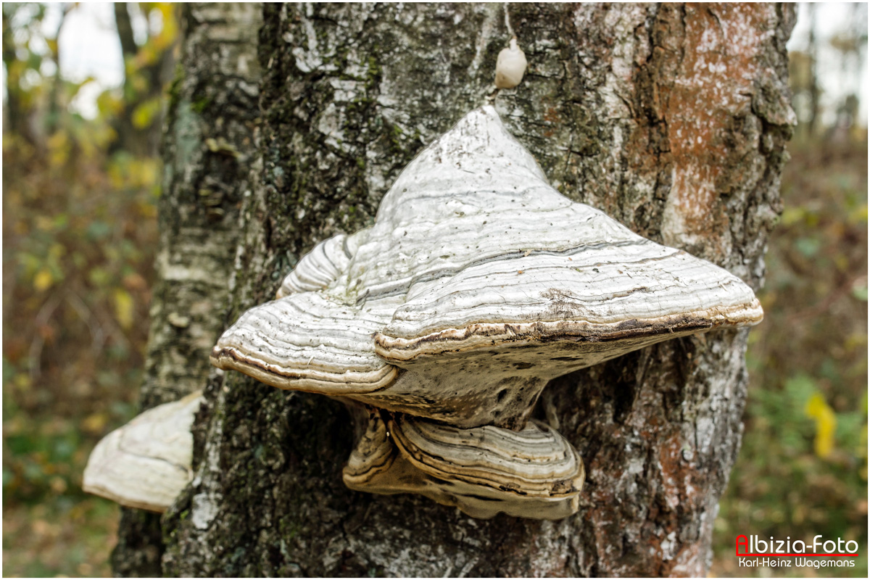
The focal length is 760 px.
Input: Which is the more faraway one, the fungus cap @ (477, 293) or the yellow leaf @ (822, 424)?
A) the fungus cap
B) the yellow leaf
Output: B)
Input: Say how far the yellow leaf @ (822, 424) is from the fungus cap @ (477, 293).
A) 0.24 m
B) 1.14 m
C) 0.52 m
D) 2.51 m
Output: C)
Input: distance camera the surface at (675, 386)
A) 0.43 m
B) 0.16 m
C) 0.10 m
D) 0.26 m
Output: A)
